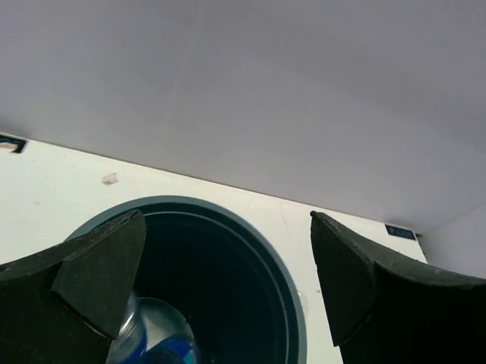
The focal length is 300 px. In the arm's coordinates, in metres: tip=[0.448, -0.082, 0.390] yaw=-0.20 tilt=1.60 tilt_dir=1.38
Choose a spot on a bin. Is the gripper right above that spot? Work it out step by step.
Bin: at (282, 266)
Spot straight below the gripper: (119, 360)
Error right in the picture: about 0.114 m
Error up in the picture: about 0.055 m
Picture right, in the arm's axes = (cos(yaw), sin(yaw)) = (cos(-0.20), sin(-0.20)) = (0.980, -0.199)
Picture up, in the arm's axes = (-sin(yaw), cos(yaw)) = (0.199, 0.980)
Move = error right * picture right + error up * picture up = 0.114 * (0.980, -0.199) + 0.055 * (0.199, 0.980) = (0.123, 0.031) m
Target = tip + move = (0.448, -0.082) + (0.123, 0.031) = (0.571, -0.051) m
Length of the move = sqrt(0.123^2 + 0.031^2) = 0.127 m
Lined up (within 0.02 m)? 0.127 >= 0.02, so no
